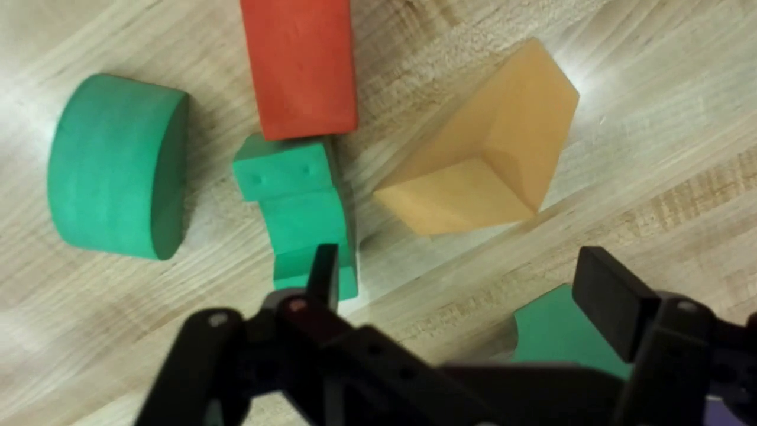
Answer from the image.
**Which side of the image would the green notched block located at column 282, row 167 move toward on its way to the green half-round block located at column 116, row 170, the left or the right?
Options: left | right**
left

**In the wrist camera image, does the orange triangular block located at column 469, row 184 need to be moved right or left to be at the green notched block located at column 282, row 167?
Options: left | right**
left

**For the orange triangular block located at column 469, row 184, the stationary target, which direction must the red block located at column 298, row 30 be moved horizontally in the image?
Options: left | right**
right

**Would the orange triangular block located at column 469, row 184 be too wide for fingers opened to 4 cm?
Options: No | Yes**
Yes

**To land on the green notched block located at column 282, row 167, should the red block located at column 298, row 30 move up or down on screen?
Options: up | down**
down

